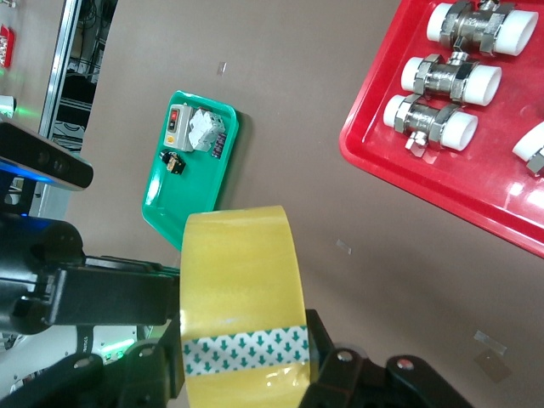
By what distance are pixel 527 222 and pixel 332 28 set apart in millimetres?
402

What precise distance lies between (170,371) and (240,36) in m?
0.70

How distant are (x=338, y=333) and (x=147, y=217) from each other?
1.842 ft

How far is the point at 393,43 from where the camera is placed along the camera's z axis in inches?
17.29

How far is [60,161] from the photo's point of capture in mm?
218

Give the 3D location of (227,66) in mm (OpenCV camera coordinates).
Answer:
(-102, -301, 710)

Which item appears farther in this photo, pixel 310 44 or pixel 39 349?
pixel 39 349

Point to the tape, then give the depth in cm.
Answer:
[237, 273], 13.8 cm

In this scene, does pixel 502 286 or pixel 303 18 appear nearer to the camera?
pixel 502 286

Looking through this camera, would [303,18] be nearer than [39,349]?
Yes

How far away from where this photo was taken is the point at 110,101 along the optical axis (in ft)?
3.63

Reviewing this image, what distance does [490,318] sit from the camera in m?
0.37

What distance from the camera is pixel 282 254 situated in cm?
14.2

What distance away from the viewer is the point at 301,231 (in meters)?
0.55

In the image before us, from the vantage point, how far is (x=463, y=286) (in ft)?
1.28

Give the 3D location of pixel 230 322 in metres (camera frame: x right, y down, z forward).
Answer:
(-0.018, 0.048, 0.133)

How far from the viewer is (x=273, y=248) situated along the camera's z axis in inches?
5.65

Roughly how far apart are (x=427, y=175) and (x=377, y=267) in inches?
5.57
